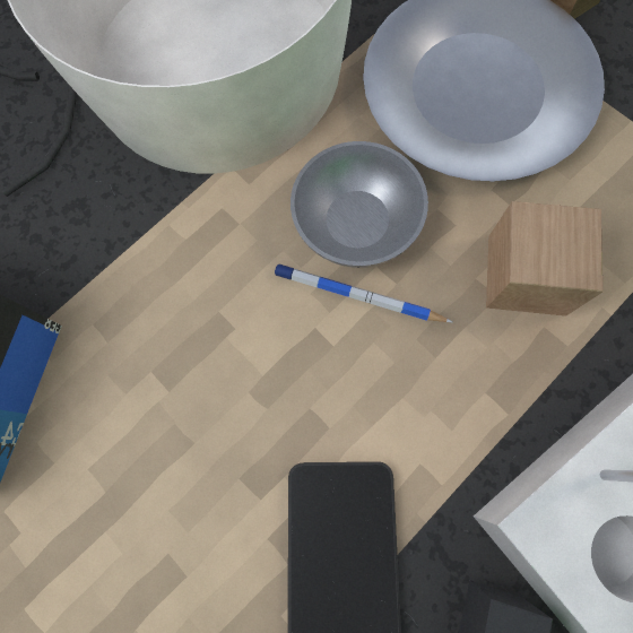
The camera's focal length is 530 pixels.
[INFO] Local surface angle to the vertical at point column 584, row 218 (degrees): 90 degrees
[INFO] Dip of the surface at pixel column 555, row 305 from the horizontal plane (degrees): 90 degrees
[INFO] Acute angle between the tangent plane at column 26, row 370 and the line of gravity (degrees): 0 degrees
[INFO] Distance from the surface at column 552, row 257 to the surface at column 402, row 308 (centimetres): 10cm
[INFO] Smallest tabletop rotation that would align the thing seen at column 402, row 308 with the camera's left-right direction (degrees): 18 degrees
